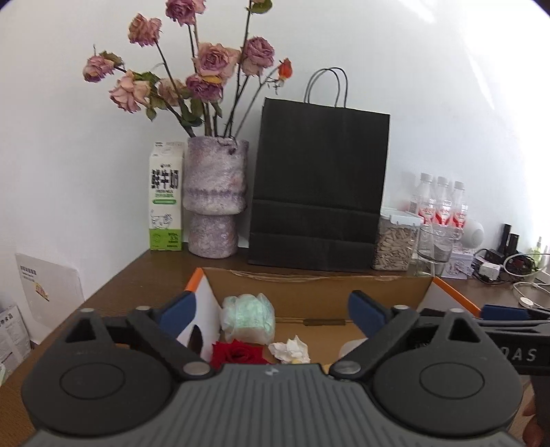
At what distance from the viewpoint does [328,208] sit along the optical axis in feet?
1.58

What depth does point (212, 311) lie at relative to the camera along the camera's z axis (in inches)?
10.88

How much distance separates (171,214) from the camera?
1.664ft

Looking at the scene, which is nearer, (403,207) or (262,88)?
(262,88)

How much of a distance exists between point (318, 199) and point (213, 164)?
20.8 cm

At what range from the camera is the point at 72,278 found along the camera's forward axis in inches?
25.80

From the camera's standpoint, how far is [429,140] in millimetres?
543

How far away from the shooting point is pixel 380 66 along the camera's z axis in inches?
19.69

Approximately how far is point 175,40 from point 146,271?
0.56 meters

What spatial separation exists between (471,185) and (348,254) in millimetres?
460

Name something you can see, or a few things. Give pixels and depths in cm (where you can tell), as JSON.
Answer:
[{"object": "milk carton", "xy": [166, 196], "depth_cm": 49.6}, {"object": "black paper bag", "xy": [318, 186], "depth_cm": 47.6}, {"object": "open cardboard box", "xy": [316, 289], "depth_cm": 31.0}, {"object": "seed jar", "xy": [395, 242], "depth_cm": 50.0}, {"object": "glass", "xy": [431, 249]}]

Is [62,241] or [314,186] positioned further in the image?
[62,241]

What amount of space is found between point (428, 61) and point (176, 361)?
2.585 feet

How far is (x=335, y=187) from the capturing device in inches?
18.65

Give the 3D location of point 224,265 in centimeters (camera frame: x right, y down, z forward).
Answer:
(-9.2, 7.0, 49.1)

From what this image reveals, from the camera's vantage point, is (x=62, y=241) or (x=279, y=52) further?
(x=62, y=241)

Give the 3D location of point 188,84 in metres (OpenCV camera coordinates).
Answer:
(-0.132, -0.229, 0.344)

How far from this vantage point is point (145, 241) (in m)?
0.62
